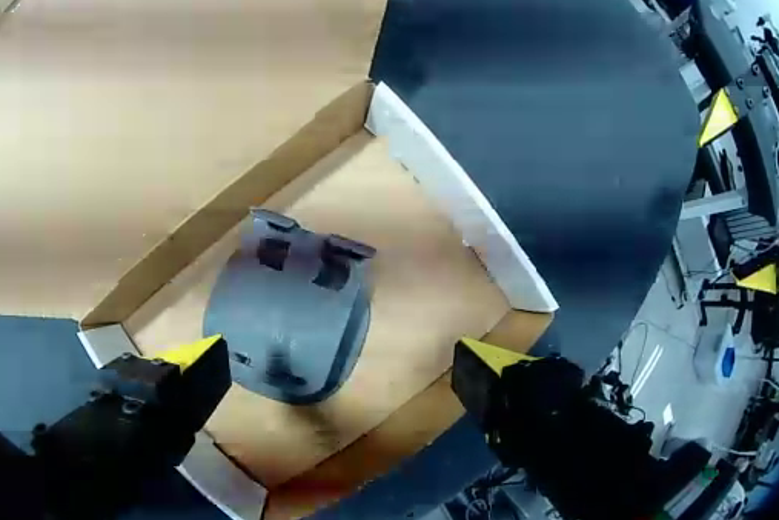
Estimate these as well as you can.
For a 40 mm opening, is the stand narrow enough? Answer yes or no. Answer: No
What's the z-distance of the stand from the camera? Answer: 137 mm
